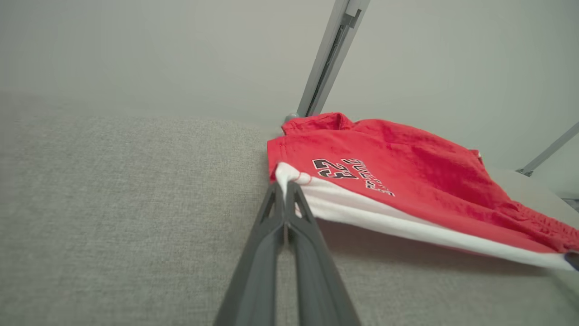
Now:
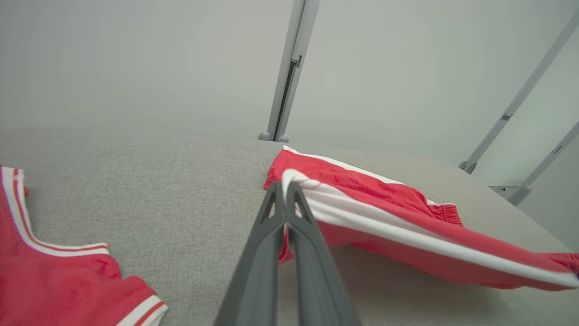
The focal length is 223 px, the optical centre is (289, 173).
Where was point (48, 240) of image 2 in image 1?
out of view
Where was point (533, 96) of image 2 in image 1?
out of view
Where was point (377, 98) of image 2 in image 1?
[445, 81]
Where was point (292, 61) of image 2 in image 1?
[344, 19]
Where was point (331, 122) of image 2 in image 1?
[381, 106]
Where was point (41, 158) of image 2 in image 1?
out of view
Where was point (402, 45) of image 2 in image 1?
[497, 10]
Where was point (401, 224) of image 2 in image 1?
moved
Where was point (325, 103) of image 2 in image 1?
[378, 81]
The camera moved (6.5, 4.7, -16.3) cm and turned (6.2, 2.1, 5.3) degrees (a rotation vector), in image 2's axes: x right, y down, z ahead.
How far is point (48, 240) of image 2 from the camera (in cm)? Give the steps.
Match in image 1: out of view, so can't triangulate
Depth ≈ 19.4 cm
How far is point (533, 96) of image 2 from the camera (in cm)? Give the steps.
Match in image 1: out of view, so can't triangulate
Depth ≈ 92.0 cm
